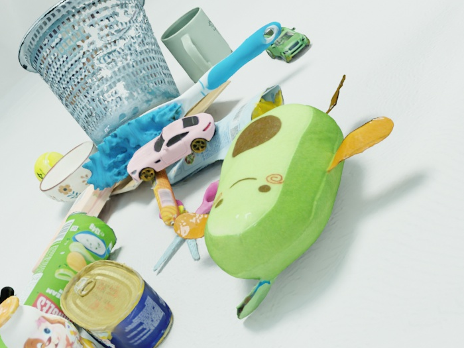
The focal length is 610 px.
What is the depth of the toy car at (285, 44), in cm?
86.2
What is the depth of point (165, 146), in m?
0.710
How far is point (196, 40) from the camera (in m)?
0.931
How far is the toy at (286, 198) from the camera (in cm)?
53.7
